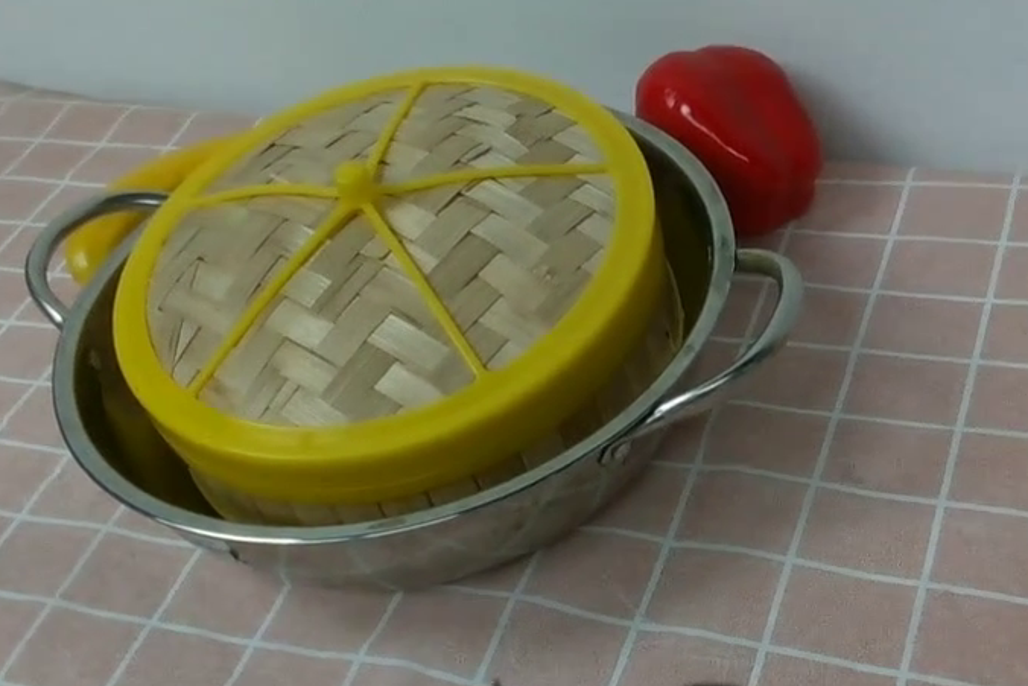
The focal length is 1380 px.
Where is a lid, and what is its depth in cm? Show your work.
Location: (397, 268)
Edge pixels: (135, 393), (650, 180)
Apparent size = √((650 − 135)² + (393 − 180)²) = 557 px
Physical size ≈ 21.2 cm
Distance = focal length × physical size / apparent size = 1380 × 21.2 / 557 = 52.5 cm
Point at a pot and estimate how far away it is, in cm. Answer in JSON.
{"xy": [458, 539], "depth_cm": 48.3}
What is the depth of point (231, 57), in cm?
81.0
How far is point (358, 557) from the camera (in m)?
0.48
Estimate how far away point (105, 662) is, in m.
0.54
